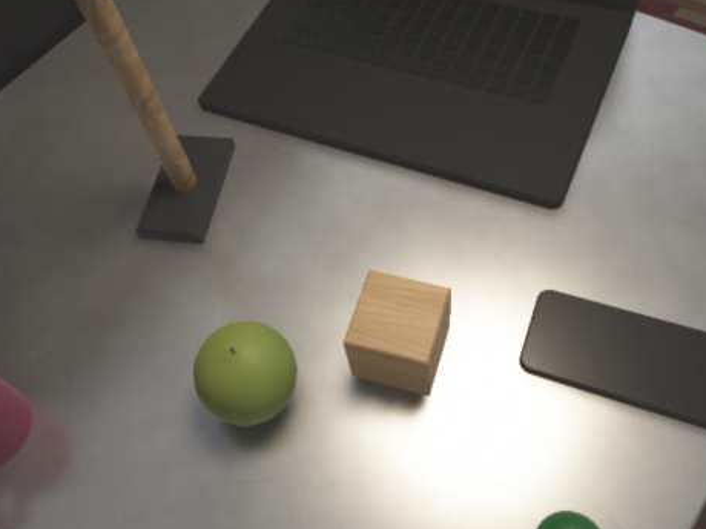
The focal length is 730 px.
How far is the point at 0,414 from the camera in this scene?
50.1cm

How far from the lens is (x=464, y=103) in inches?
25.21

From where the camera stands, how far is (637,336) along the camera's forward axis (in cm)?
51.5

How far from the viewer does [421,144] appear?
62.2cm

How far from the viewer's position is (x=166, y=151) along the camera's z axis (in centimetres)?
57.5

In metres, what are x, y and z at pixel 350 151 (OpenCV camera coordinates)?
(-0.002, -0.100, 0.636)

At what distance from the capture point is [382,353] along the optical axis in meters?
0.476

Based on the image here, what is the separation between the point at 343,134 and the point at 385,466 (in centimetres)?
29.2

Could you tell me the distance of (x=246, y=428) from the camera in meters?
0.520

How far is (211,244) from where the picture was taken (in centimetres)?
60.7

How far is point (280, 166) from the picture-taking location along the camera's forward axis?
642mm

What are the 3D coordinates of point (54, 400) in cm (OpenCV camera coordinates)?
(-22.7, 10.4, 54.7)

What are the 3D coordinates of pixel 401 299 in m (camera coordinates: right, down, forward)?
(0.033, 0.024, 0.493)
